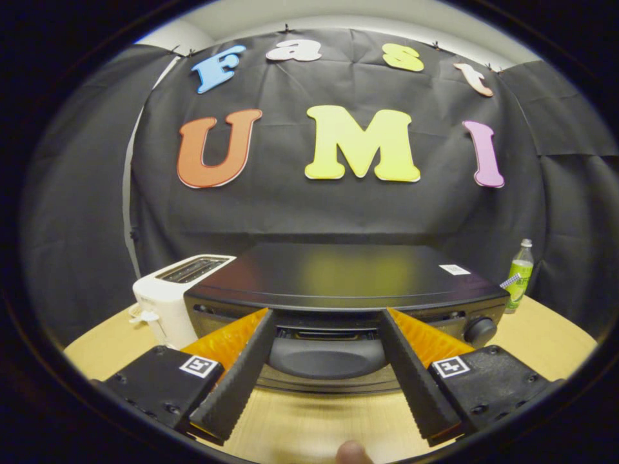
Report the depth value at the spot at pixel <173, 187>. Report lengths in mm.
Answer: 565 mm.
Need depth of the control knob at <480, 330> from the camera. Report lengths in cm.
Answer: I'd say 12.0 cm.
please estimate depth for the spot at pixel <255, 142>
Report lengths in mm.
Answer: About 552 mm from the camera.
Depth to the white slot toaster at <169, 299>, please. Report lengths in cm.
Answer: Depth: 19.7 cm.
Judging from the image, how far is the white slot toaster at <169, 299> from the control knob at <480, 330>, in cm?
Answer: Looks like 34.0 cm.
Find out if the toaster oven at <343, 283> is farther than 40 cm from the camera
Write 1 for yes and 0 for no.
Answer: 0
